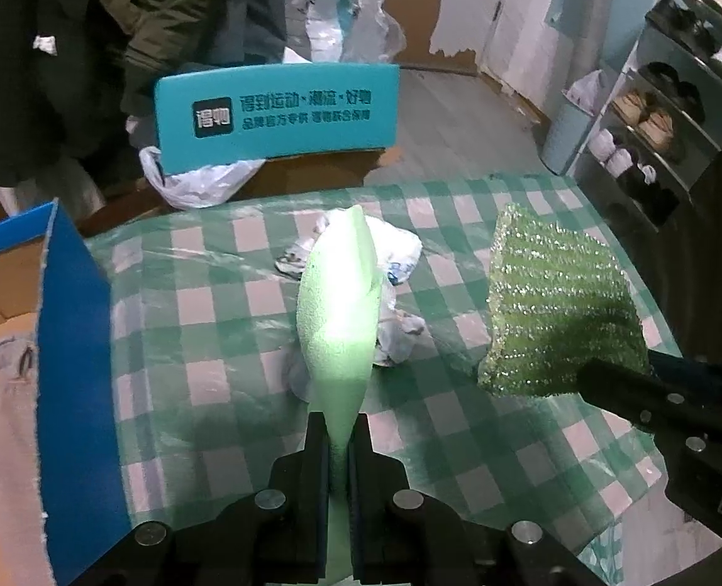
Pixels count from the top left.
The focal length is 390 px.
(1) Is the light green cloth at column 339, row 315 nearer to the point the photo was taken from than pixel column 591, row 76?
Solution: Yes.
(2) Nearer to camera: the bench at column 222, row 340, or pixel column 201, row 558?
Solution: The nearer one is pixel column 201, row 558.
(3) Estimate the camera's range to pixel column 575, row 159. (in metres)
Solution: 1.110 m.
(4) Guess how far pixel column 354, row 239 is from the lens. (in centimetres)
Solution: Pixel column 354, row 239 sits about 14.3 cm away.
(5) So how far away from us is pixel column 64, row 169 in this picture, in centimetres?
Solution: 57.9 cm, roughly.
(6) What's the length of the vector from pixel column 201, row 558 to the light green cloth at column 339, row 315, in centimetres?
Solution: Somewhere around 8.0 cm.
